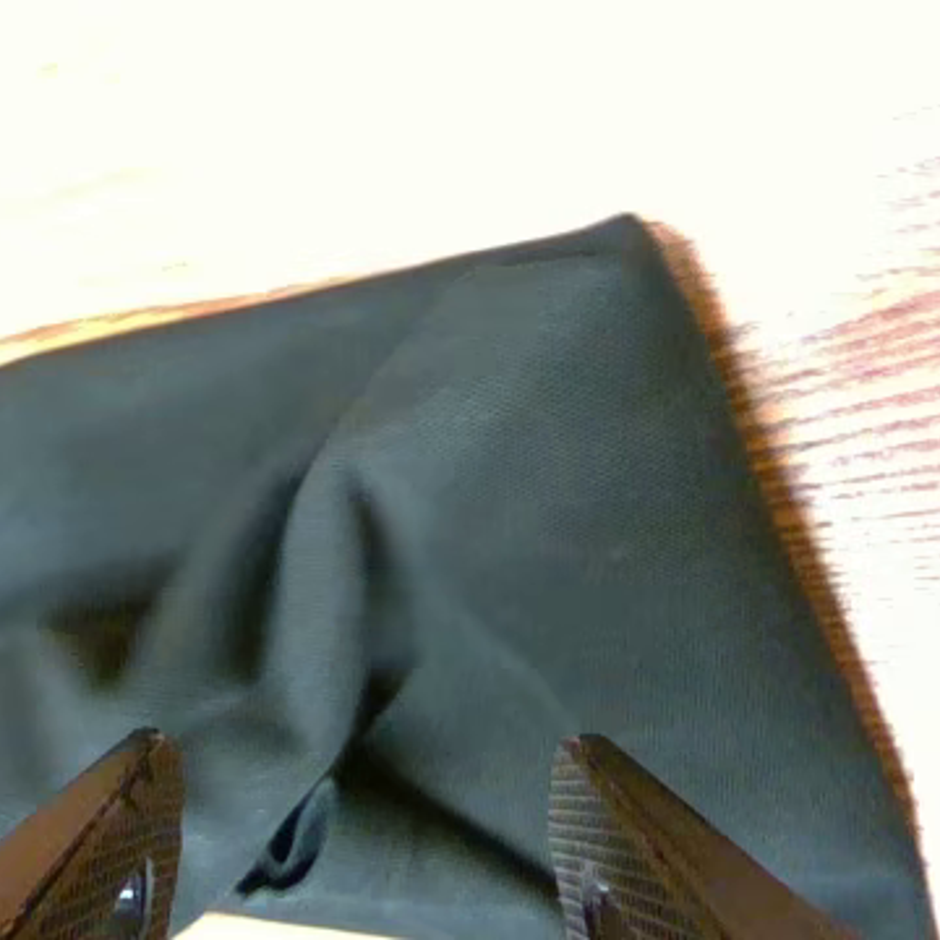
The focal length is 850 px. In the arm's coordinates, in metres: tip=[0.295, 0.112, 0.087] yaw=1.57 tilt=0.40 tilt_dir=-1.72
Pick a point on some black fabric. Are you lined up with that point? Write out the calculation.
Black fabric: pixel (345, 531)
Where the gripper would land: (533, 500)
Gap right in the picture ≈ -0.039 m
Gap up in the picture ≈ -0.013 m
Picture right, in the arm's axes = (cos(yaw), sin(yaw)) = (cos(1.57), sin(1.57)) = (0.001, 1.000)
Picture up, in the arm's axes = (-sin(yaw), cos(yaw)) = (-1.000, 0.001)
Move = gap right · picture right + gap up · picture up = -0.039 · (0.001, 1.000) + (-0.013) · (-1.000, 0.001) = (0.013, -0.039) m
Target = tip + move = (0.295, 0.112) + (0.013, -0.039) = (0.308, 0.073) m
Distance to move = √(0.013² + (-0.039)²) = 0.041 m
Lined up (within 0.02 m)? 0.041 ≥ 0.02, so no
